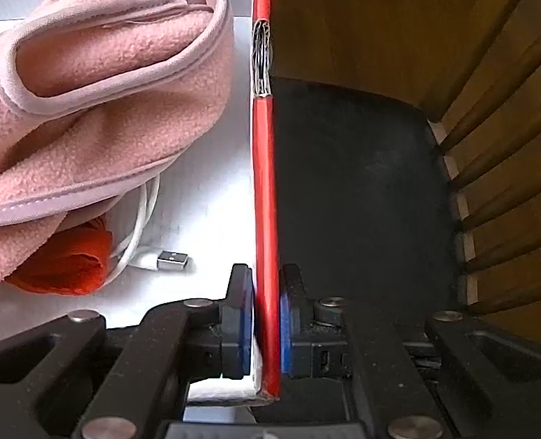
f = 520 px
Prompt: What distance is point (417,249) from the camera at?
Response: 58.5 cm.

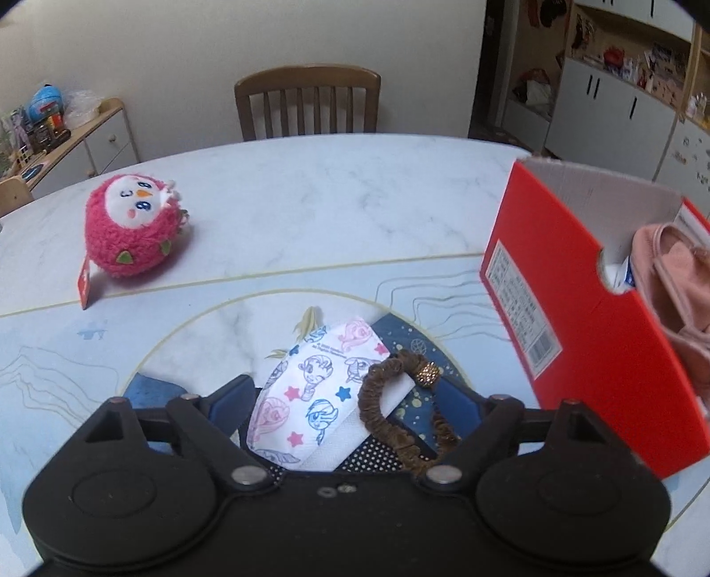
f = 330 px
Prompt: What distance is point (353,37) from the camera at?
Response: 82.4 cm.

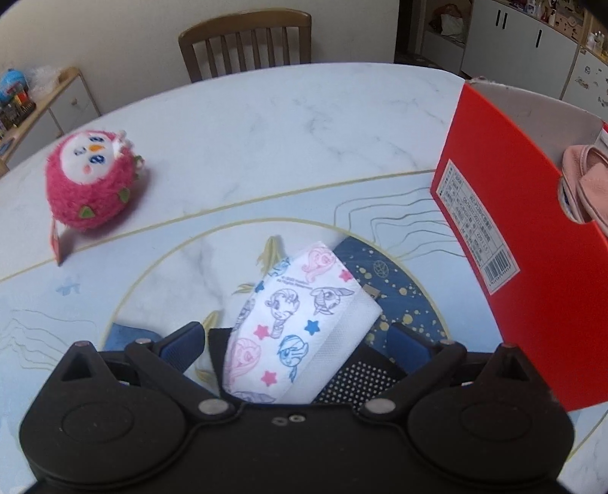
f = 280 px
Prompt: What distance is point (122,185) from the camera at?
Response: 20.6 cm.

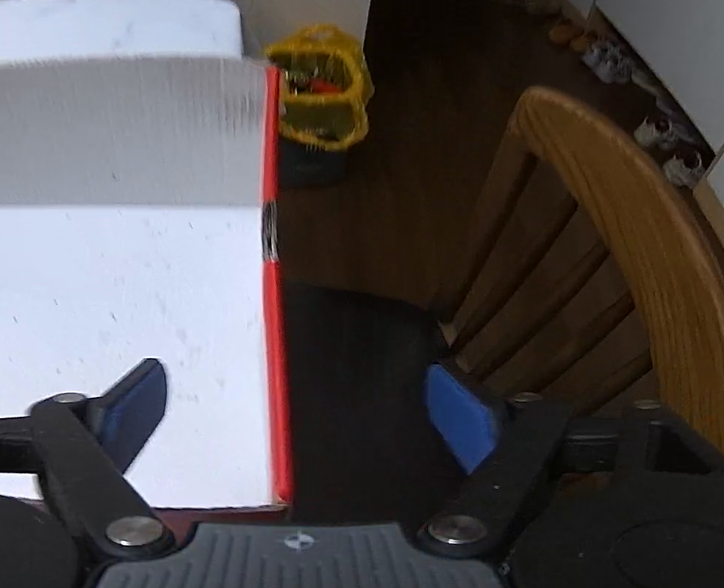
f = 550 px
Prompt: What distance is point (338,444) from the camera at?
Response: 61.0 cm.

